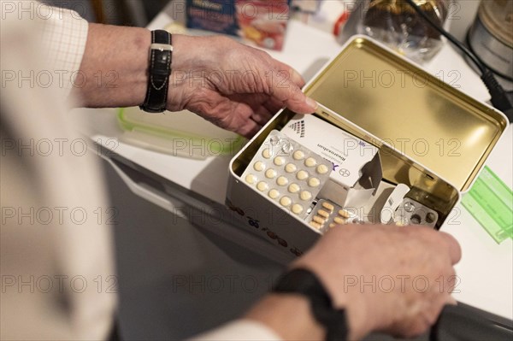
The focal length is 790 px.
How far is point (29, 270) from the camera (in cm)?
48.9
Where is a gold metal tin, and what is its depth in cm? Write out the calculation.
Location: (391, 123)
Edges: (232, 167), (501, 113)
Apparent size = √((501 − 232)² + (167 − 113)²) = 274 px
Physical size ≈ 21.8 cm
Depth = focal length × physical size ÷ apparent size = 790 × 21.8 ÷ 274 = 62.9 cm
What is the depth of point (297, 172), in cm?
59.7
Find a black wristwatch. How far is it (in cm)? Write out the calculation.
Location: (158, 72)
Edges: (154, 112), (162, 30)
Apparent size = √((162 − 154)² + (112 − 30)²) = 82 px
Physical size ≈ 6.6 cm
Depth = focal length × physical size ÷ apparent size = 790 × 6.6 ÷ 82 = 63.6 cm
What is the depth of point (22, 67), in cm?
45.2
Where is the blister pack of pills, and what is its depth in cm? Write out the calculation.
Location: (287, 173)
Edges: (255, 155), (319, 191)
Apparent size = √((319 − 255)² + (191 − 155)²) = 73 px
Physical size ≈ 5.6 cm
Depth = focal length × physical size ÷ apparent size = 790 × 5.6 ÷ 73 = 60.6 cm
